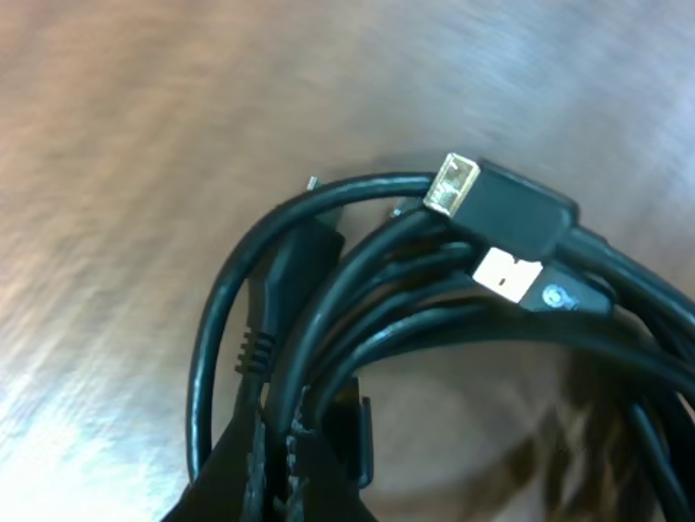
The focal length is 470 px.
If a robot asked for the rightmost of the ribbed strain relief and the USB plug picked the ribbed strain relief, did it make a mistake?
(A) no
(B) yes
Answer: (B)
Suppose the picture is spun 180°: on which side of the USB plug does the ribbed strain relief land, left or right?
(A) left
(B) right
Answer: (B)
Discarding the one that sits lower in the picture, which of the USB plug or the ribbed strain relief is kept?
(A) the USB plug
(B) the ribbed strain relief
Answer: (A)
If fog creeps into the image from the top edge, which of the ribbed strain relief or the USB plug is swallowed first?
(A) the USB plug
(B) the ribbed strain relief
Answer: (A)
